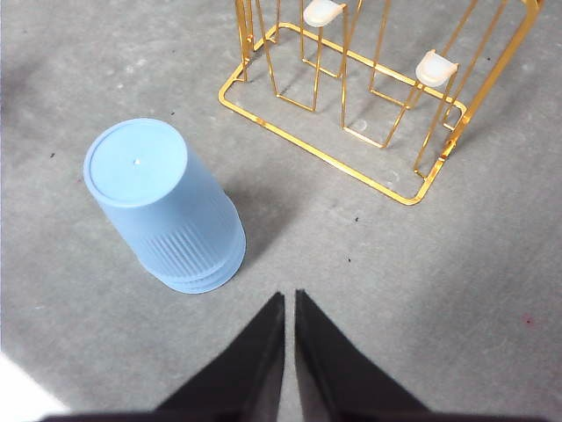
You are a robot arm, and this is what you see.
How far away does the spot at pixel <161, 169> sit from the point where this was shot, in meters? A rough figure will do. Approximately 0.22 meters
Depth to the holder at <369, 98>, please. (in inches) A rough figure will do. Approximately 16 inches
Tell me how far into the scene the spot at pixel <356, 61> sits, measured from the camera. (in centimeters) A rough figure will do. Approximately 43 centimeters
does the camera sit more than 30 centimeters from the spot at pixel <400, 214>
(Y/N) Y
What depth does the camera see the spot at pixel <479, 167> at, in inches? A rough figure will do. Approximately 15 inches
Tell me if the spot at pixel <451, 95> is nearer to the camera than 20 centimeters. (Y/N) N
